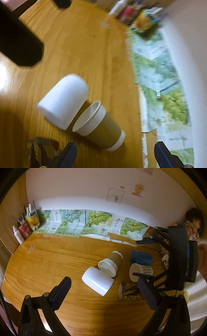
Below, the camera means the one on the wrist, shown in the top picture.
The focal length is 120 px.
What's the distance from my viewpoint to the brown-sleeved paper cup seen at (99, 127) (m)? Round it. 0.19
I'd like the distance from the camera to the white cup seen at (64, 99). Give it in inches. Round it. 7
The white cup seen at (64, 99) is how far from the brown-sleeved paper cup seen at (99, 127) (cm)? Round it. 7
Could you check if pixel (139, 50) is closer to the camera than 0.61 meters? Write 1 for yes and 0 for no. 1
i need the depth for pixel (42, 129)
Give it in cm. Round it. 20
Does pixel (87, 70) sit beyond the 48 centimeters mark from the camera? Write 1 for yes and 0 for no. 0
